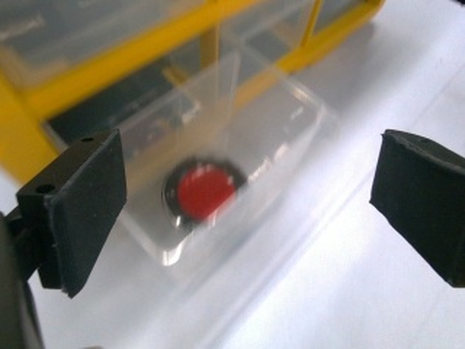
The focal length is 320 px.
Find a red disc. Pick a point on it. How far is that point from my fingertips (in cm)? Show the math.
Where the fingertips would meet: pixel (243, 160), depth ≈ 10.8 cm
Red disc: pixel (207, 189), depth ≈ 22.2 cm
Forward = object depth - fingertip depth = 22.2 - 10.8 = 11.4 cm
Right of the fingertips ≈ -2.1 cm
Down from the fingertips ≈ 1.5 cm
Total distance = √(forward² + right² + down²) = √(11.4² + (-2.1)² + 1.5²) = 11.7 cm
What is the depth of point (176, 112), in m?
0.19
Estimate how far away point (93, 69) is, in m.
0.15
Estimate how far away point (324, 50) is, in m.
0.33
